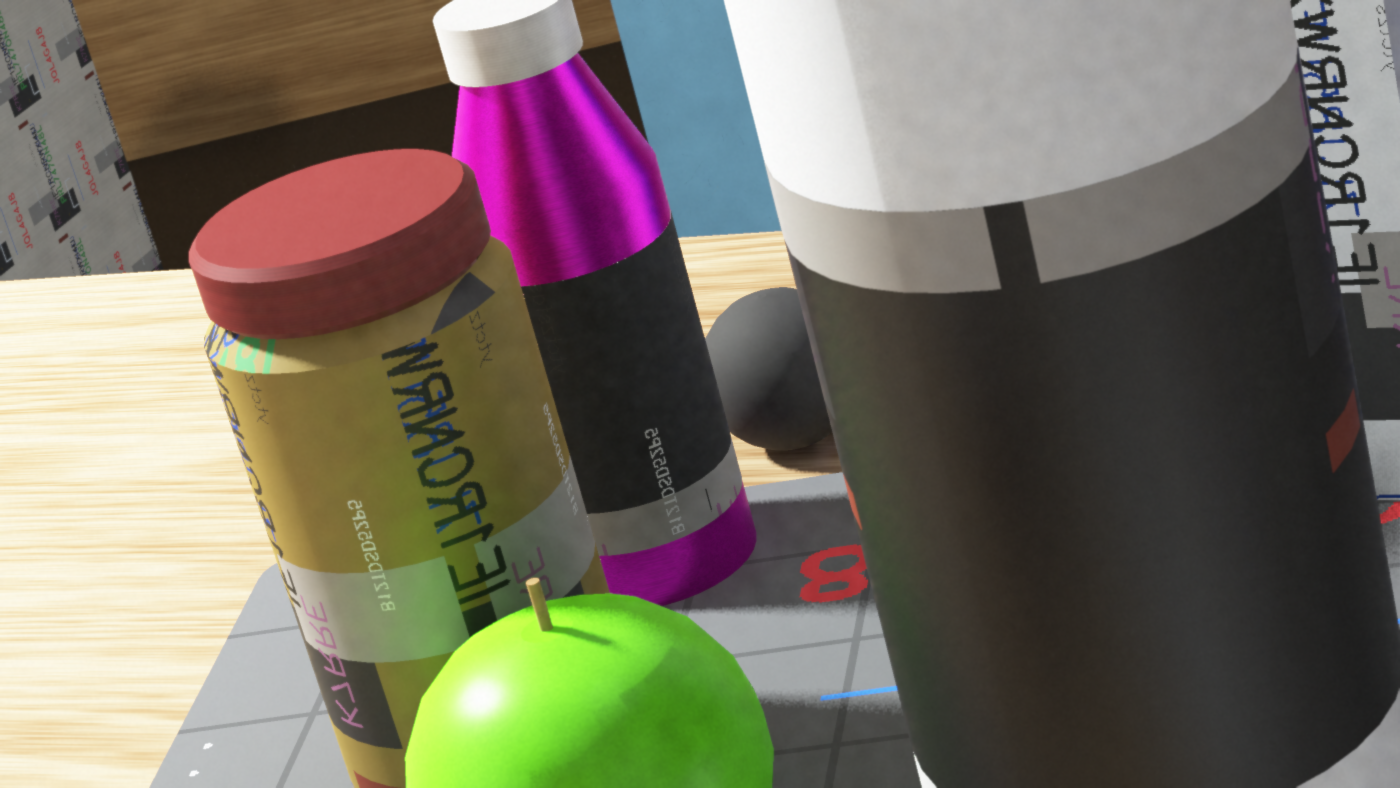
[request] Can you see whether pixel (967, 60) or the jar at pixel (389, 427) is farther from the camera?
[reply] The jar at pixel (389, 427)
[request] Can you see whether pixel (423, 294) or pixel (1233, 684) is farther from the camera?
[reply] Pixel (423, 294)
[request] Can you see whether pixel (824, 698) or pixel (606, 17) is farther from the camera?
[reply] Pixel (606, 17)
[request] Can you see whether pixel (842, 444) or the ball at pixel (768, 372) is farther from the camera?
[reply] The ball at pixel (768, 372)
